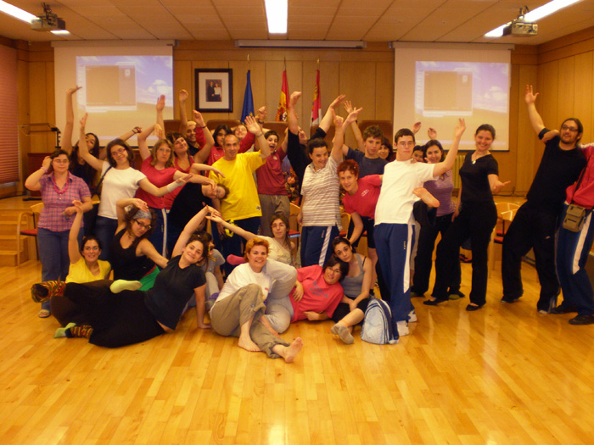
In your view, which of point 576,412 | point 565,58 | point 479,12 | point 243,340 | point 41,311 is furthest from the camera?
point 565,58

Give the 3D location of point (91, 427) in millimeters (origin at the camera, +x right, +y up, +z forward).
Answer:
(-1021, -1019, 2740)

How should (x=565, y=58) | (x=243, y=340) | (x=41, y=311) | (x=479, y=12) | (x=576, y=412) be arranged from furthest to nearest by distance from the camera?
(x=565, y=58)
(x=479, y=12)
(x=41, y=311)
(x=243, y=340)
(x=576, y=412)

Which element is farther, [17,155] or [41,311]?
[17,155]

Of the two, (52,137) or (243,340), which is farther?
(52,137)

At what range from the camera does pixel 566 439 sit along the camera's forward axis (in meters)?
2.64

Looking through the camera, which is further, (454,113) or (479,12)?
(454,113)

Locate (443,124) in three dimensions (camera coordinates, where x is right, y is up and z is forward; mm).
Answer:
(2948, 1982, 11125)

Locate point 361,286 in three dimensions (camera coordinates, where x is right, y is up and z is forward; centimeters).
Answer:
(51, -51, 441)

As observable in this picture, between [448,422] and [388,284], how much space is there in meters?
1.54

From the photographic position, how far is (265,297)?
4.01 m

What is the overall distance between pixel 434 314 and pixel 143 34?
7734 millimetres

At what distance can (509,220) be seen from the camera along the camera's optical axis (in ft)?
22.1

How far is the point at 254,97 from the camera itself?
10.9 meters

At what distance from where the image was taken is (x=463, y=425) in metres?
2.77

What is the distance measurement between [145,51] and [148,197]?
6.78 meters

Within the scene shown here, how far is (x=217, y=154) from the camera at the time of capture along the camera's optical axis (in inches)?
202

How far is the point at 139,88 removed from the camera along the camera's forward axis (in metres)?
10.8

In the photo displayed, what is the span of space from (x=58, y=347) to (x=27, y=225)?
152 inches

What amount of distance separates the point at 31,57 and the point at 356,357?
9.87 m

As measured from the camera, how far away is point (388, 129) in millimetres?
10469

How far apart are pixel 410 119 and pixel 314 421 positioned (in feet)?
29.4

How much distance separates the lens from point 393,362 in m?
3.63
